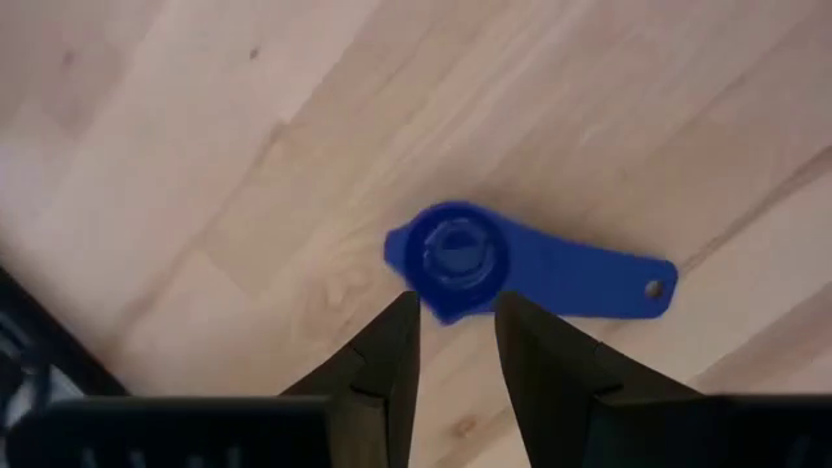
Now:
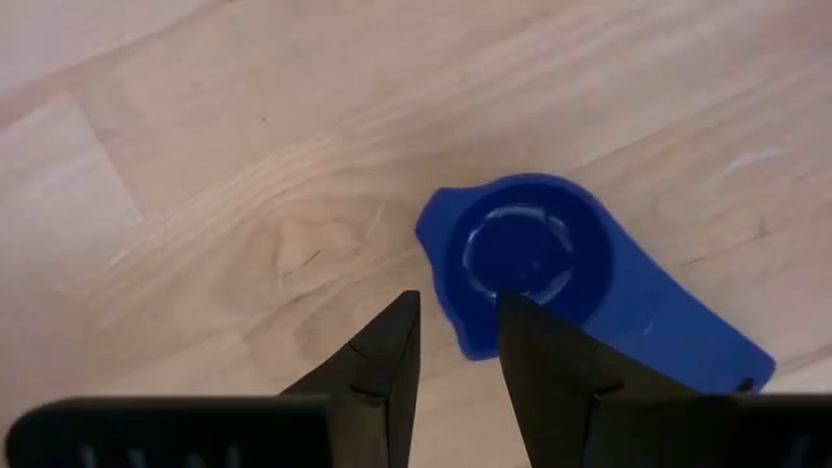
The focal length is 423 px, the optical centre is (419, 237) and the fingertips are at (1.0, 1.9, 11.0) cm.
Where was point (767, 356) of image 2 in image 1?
[669, 266]
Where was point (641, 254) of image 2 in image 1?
[532, 232]
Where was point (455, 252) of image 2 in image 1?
[414, 264]
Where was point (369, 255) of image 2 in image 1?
[376, 283]
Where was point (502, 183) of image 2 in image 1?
[421, 216]
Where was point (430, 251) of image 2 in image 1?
[394, 269]
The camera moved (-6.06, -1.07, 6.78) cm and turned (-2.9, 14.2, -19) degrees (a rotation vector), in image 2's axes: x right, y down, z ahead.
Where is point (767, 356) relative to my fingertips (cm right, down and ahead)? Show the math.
Same point in image 1: (669, 266)
Lens distortion: small
With the camera's turn undone = (669, 266) rotated by (2.9, -14.2, 19) degrees = (527, 298)
Disparity in x = 527 - 767 = -240 px
Pixels from centre = 527 - 419 = 108 px
Depth = (focal length * move right - pixels from centre * move ahead) / disparity = (423 * (-6.06) - 108 * 6.78) / (-240) = (-2563.38 - 732.24) / (-240) = -3295.62 / (-240) = 13.7 cm
Right of the camera ≈ 11.5 cm
Down from the camera ≈ 3.9 cm
From the fingertips = (right, down, depth) - fingertips = (11.5, 3.9, 13.7) - (1.0, 1.9, 11.0) = (10.5, 2.0, 2.7) cm
Between the fingers? no
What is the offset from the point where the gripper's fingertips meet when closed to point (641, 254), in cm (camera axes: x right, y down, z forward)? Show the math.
Same point in image 1: (532, 232)
Lens distortion: small
With the camera's turn undone = (532, 232) rotated by (2.9, -14.2, 19) degrees = (426, 230)
Disparity in x = 426 - 641 = -215 px
Pixels from centre = 426 - 419 = 7 px
Depth = (focal length * move right - pixels from centre * move ahead) / disparity = (423 * (-6.06) - 7 * 6.78) / (-215) = (-2563.38 - 47.46) / (-215) = -2610.84 / (-215) = 12.1 cm
Right of the camera = (x - centre x) * depth / focal length = (641 - 419) * 12.1 / 423 = 6.4 cm
Down from the camera = (y - centre y) * depth / focal length = (254 - 237) * 12.1 / 423 = 0.5 cm
From the fingertips = (right, down, depth) - fingertips = (6.4, 0.5, 12.1) - (1.0, 1.9, 11.0) = (5.4, -1.4, 1.1) cm
Between the fingers? no
